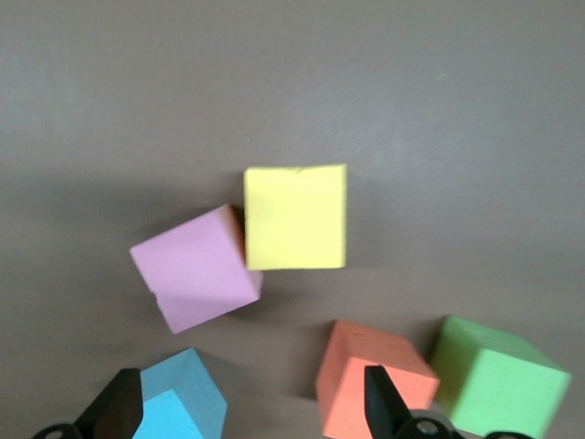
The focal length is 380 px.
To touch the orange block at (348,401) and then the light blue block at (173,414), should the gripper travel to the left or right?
left
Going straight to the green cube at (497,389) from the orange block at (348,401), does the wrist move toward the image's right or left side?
right
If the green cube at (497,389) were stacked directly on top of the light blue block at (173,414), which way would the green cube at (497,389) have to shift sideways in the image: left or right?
left
